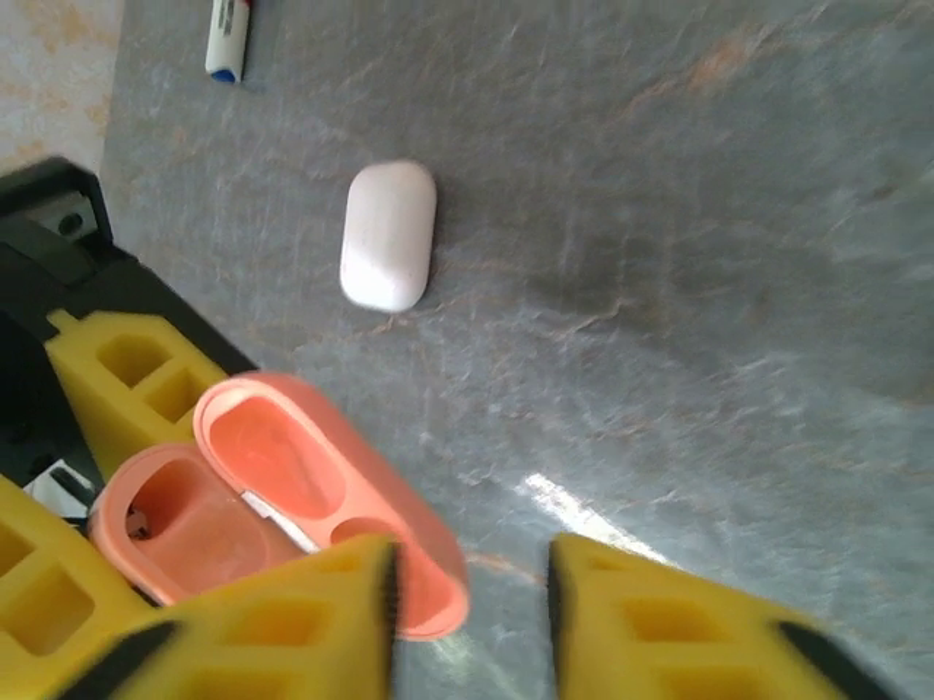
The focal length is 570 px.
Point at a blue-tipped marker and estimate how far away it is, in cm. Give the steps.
Position in the image: (229, 38)
Edge pixels: (209, 38), (245, 42)
Apparent size = √((245 - 209)² + (42 - 38)²) = 36 px
True size ≈ 2.0 cm
Distance from the camera = focal length · true size / apparent size = 570 · 2.0 / 36 = 31.7 cm
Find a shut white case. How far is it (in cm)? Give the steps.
Position in the image: (387, 232)
Edge pixels: (380, 309), (396, 161)
Apparent size = √((396 - 380)² + (309 - 161)²) = 149 px
True size ≈ 5.8 cm
Distance from the camera = focal length · true size / apparent size = 570 · 5.8 / 149 = 22.2 cm
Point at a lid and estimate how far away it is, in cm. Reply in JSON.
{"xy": [337, 503], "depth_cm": 9.9}
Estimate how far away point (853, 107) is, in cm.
13.8
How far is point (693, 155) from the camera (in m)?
0.163
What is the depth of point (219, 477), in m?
0.100
